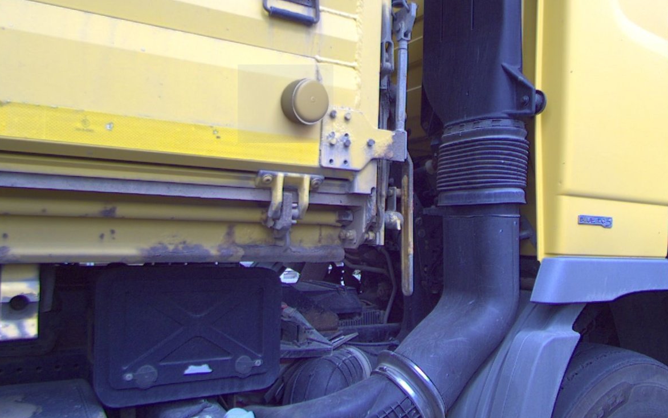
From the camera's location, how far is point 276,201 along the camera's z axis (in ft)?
4.01

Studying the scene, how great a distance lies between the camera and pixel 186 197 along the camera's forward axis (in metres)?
1.14

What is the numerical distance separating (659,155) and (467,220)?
67 cm

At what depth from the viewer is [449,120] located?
6.07 ft

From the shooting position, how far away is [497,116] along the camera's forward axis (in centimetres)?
162

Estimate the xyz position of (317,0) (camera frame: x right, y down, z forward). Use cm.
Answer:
(-4, -44, 123)

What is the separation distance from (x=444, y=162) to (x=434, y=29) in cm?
45

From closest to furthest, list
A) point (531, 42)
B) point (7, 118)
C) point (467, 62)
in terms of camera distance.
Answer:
point (7, 118) → point (531, 42) → point (467, 62)

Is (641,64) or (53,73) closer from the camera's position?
(53,73)

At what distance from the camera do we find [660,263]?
179cm

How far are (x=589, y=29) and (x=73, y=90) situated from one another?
4.45ft

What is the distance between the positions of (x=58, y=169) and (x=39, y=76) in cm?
19

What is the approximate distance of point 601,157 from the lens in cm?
159

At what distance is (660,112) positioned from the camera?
1765 mm

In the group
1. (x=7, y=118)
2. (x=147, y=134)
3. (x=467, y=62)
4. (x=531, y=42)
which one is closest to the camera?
(x=7, y=118)

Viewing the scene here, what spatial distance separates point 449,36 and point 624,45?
614mm

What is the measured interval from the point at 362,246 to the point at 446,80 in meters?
1.09

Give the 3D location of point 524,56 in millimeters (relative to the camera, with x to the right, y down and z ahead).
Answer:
(521, -402, 1533)

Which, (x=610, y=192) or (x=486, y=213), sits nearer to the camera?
(x=486, y=213)

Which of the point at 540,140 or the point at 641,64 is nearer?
the point at 540,140

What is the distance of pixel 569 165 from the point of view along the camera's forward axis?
1.43m

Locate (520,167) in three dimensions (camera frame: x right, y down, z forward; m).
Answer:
(0.55, -0.12, 1.65)

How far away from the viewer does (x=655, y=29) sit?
1.76 metres
